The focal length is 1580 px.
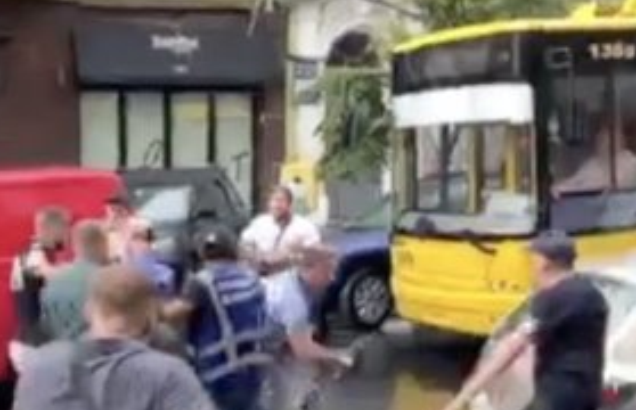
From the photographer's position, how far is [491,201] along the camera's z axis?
499 inches

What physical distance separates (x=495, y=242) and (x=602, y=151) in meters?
1.08

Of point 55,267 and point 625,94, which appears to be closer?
point 55,267

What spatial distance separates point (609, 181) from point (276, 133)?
13.6 metres

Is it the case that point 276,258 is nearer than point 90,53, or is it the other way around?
point 276,258

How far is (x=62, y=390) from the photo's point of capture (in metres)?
4.25

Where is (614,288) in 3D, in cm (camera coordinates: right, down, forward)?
(154, 44, 838)

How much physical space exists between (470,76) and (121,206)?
3155mm

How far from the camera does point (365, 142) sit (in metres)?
20.4

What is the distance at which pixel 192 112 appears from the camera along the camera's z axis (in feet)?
82.6

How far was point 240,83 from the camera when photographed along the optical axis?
25.1 metres

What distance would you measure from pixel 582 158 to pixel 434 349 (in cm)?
377

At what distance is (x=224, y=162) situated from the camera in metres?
25.4

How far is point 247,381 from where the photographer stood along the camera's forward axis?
312 inches

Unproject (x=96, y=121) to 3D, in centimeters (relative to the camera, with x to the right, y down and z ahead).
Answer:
(-348, -132, 2474)

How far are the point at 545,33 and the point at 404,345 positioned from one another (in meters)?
4.61

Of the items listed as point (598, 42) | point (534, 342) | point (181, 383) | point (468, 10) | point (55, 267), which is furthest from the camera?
point (468, 10)

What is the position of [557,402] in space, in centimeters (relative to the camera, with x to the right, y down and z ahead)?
(106, 88, 709)

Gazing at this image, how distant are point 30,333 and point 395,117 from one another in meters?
5.42

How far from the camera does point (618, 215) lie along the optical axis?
477 inches

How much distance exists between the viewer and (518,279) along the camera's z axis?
40.4 ft

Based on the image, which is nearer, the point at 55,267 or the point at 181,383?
the point at 181,383

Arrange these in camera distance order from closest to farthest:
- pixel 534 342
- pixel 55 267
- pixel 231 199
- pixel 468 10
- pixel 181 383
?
1. pixel 181 383
2. pixel 534 342
3. pixel 55 267
4. pixel 231 199
5. pixel 468 10
